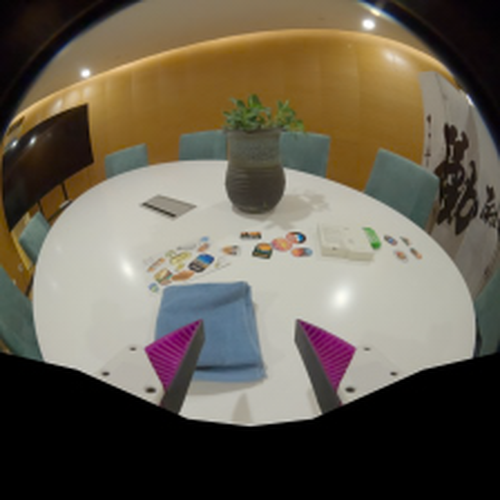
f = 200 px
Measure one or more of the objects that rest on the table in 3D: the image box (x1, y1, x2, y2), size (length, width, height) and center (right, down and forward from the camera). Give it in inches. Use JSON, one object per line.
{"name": "blue cloth", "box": [154, 281, 266, 382], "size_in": [7.1, 6.4, 2.1], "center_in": [-2.9, 5.3, 11.7]}

